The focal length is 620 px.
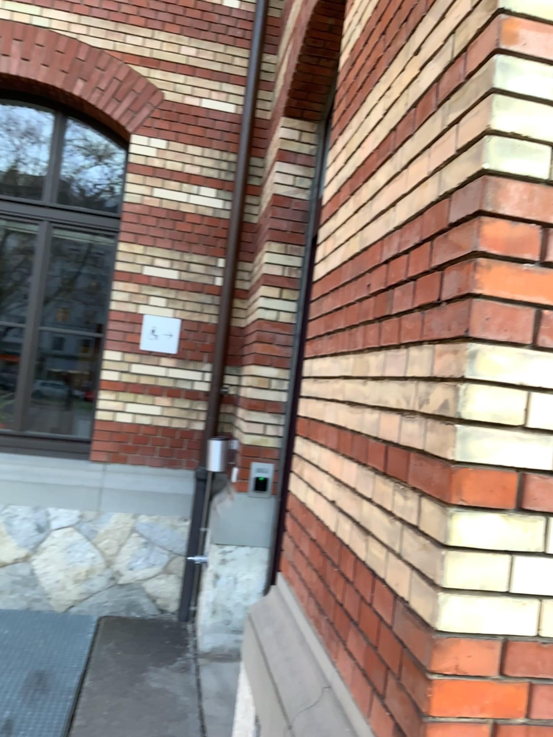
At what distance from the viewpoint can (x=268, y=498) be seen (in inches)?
146

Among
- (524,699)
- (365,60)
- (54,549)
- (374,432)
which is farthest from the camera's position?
(54,549)

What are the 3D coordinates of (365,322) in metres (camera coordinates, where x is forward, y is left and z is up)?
(1.60, -0.24, 0.10)

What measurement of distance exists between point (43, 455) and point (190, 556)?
1.23 m

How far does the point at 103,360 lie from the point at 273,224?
61.3 inches

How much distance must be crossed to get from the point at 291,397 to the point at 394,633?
224 centimetres

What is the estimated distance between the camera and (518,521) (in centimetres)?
105

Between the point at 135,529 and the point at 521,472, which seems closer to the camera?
the point at 521,472

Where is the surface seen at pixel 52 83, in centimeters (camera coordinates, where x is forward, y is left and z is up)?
(431, 157, 194)

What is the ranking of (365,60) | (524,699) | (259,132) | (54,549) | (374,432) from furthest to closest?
(259,132) → (54,549) → (365,60) → (374,432) → (524,699)

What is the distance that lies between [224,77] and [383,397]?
3825 millimetres

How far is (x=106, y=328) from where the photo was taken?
439 centimetres

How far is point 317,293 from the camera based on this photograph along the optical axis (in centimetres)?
221

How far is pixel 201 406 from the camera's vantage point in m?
4.44

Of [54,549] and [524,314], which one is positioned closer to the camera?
[524,314]

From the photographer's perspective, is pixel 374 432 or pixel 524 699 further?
pixel 374 432

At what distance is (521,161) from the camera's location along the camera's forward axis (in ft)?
3.49

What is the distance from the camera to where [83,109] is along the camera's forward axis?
172 inches

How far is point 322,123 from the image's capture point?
360 centimetres

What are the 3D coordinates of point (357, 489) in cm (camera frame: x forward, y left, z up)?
(150, -20, -32)

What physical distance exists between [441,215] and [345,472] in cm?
73

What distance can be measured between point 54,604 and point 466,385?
12.8 feet

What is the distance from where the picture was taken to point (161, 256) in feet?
14.5
